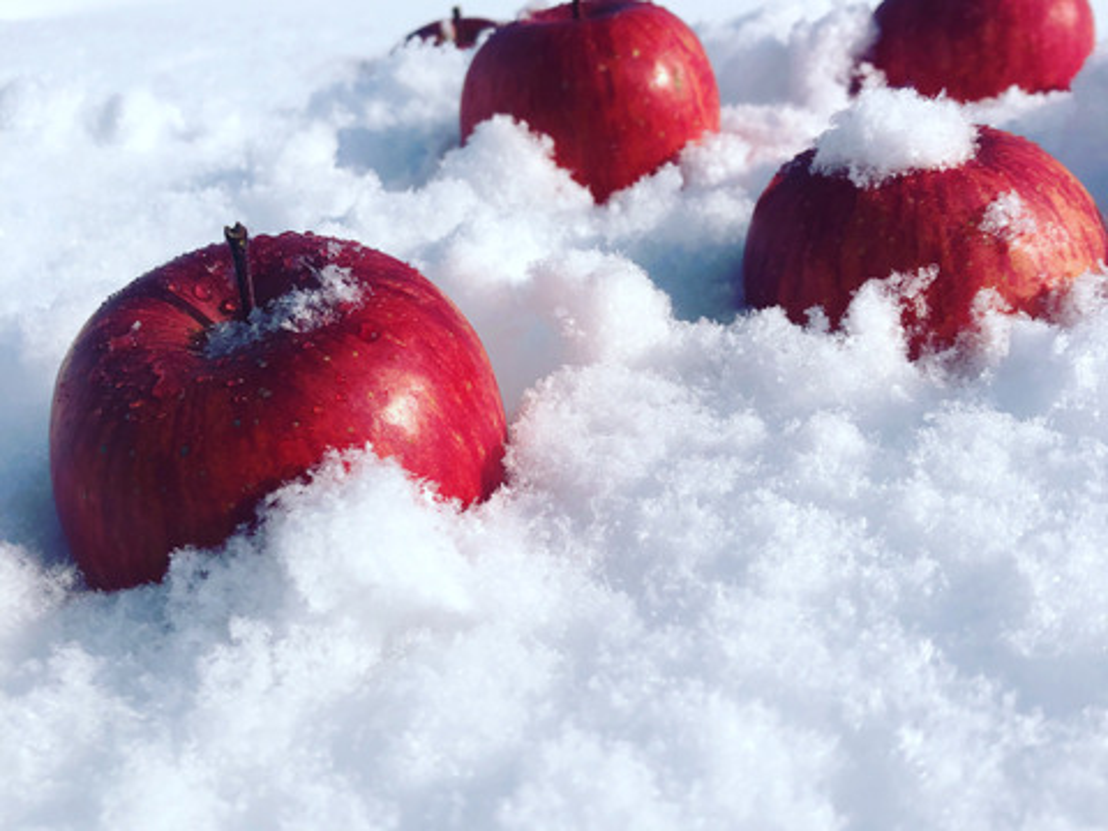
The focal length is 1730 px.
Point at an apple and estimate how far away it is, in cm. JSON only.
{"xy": [259, 393], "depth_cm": 30.7}
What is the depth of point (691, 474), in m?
0.335
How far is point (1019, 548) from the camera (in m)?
0.309
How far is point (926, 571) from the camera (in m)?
0.309
